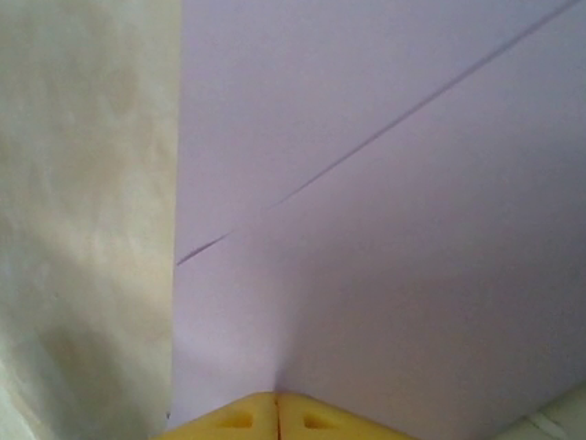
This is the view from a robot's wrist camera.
Question: i need the depth for the paper @ [413, 157]
Answer: 2.7 inches

Question: What's the range from the camera to the spot at [392, 211]?
Answer: 2.8 inches

Question: Judging from the image, how far is the paper @ [413, 157] from the spot at [208, 55]?
Answer: 1.5 inches

Question: am i right that the spot at [208, 55] is further from camera than the spot at [461, 168]
Reply YES or NO.
Answer: YES

Question: the depth at the spot at [55, 95]?
Answer: 4.8 inches

Question: Tell me how far into the scene the spot at [289, 147] sits, measured from the camera.
Answer: 3.2 inches

Question: From the camera, how far is the spot at [165, 222]?
Answer: 4.1 inches

Question: Can you measure the spot at [165, 222] to the spot at [461, 168]?
Answer: 2.4 inches

